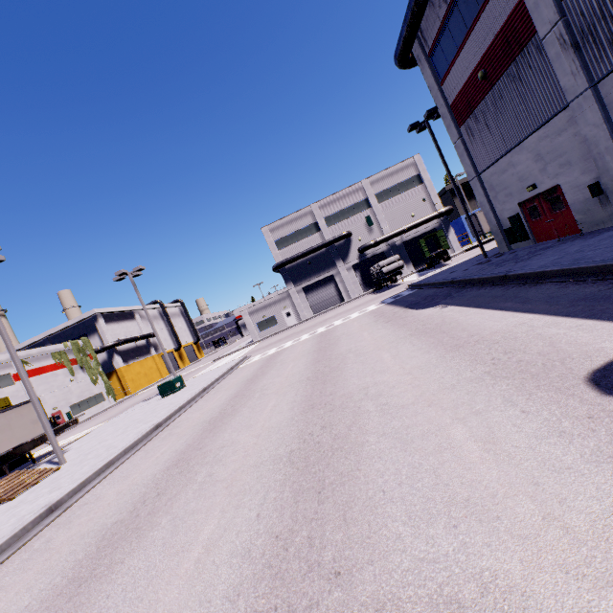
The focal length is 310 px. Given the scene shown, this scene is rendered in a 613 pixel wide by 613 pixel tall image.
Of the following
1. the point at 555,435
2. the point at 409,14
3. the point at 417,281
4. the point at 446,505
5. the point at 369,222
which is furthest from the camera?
the point at 369,222

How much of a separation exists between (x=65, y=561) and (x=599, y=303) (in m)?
11.0

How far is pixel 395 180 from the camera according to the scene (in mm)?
43969

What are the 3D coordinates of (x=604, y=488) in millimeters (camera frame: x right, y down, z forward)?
(2443, 1494, 2510)

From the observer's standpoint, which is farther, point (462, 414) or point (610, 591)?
point (462, 414)

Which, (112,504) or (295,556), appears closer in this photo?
(295,556)

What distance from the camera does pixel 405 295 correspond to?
2167 cm

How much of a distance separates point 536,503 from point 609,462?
2.55ft

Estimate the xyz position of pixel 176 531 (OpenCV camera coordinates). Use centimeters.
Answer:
(-199, 344, 470)

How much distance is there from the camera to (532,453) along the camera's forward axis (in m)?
3.19

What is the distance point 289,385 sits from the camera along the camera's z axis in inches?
418

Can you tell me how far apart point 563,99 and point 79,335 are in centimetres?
6546

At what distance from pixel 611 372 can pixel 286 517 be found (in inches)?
178

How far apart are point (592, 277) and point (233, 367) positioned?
826 inches

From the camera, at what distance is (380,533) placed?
9.98 feet

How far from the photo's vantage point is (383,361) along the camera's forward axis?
8.59 m

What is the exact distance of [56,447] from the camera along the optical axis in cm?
1323

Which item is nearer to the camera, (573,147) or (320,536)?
(320,536)

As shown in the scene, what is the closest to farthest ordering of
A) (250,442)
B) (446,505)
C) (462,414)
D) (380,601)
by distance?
(380,601), (446,505), (462,414), (250,442)

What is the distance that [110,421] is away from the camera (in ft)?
73.5

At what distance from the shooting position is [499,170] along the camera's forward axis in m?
16.6

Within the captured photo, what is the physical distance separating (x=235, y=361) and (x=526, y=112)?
2424cm

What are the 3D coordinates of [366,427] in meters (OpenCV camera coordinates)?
(1.03, 2.09, 5.28)
